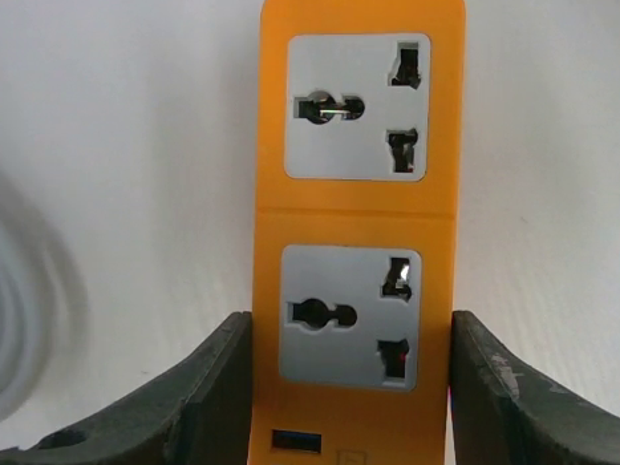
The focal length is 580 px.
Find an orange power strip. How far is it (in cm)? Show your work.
Pixel: (347, 433)
Edge pixels: (255, 268), (452, 274)
Span in the image = √((452 - 255)² + (274 - 268)²) = 197 px
Physical span ≈ 4.6 cm
Distance from the camera = focal length × physical span / span in the image = 580 × 4.6 / 197 = 13.5 cm
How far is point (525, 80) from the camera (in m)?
0.193
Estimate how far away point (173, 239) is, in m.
0.187
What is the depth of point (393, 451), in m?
0.134
